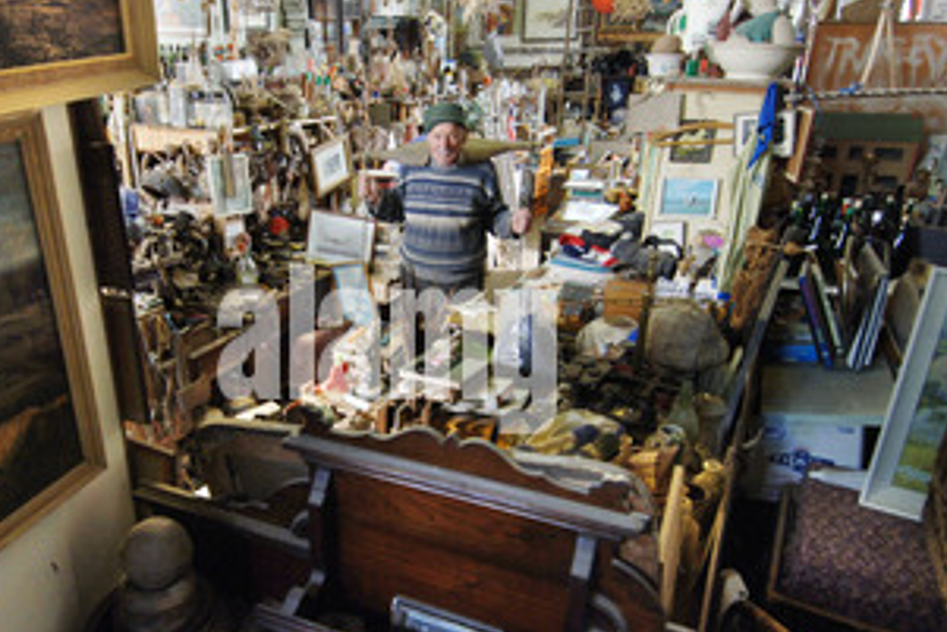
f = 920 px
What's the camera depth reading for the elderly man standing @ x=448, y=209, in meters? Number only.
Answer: 4.25
